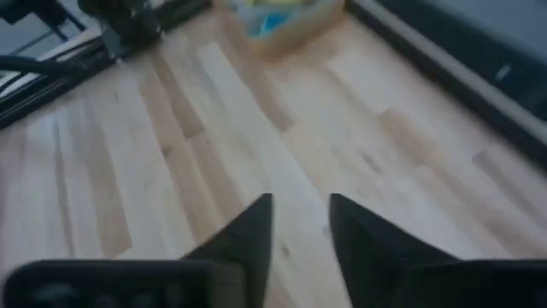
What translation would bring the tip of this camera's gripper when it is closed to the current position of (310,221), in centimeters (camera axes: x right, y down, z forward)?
(3.5, 6.4, 24.2)

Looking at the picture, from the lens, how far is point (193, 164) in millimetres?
431

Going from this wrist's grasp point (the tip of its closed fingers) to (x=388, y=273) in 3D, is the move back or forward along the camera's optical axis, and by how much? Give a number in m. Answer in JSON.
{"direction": "back", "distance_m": 0.048}

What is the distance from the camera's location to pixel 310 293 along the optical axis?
1.036 ft

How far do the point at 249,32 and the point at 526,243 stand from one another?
1.471 ft

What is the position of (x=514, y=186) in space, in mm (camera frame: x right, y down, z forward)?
(273, 35, 313)

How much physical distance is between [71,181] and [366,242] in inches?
21.70

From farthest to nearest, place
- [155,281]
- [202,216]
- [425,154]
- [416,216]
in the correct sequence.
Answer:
[202,216] → [425,154] → [416,216] → [155,281]

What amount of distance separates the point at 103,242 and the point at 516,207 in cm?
53.6

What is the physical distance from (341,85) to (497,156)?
22.0 cm

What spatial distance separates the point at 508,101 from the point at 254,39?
1.158 ft

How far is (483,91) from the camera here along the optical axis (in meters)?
0.352

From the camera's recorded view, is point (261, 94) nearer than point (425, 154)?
No

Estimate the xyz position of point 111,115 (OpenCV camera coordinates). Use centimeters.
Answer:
(-31.0, -7.8, 52.5)

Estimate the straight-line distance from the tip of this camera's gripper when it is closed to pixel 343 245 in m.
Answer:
0.025

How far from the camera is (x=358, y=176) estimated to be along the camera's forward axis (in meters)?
0.361

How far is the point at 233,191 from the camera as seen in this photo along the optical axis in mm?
395

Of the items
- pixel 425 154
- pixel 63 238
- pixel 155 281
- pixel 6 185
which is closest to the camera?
pixel 155 281

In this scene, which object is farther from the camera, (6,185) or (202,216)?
(6,185)

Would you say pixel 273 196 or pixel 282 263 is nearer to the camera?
pixel 282 263

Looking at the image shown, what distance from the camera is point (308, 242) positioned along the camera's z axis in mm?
341

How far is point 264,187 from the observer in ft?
1.265

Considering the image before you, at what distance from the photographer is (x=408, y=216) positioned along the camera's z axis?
0.327m

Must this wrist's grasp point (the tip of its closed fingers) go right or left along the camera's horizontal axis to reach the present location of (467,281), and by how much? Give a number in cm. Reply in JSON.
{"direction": "right", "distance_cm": 1.7}

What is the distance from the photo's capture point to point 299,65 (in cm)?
46.8

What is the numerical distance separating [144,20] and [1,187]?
1.367 feet

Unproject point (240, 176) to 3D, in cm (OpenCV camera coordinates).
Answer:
(-4.9, 3.0, 40.3)
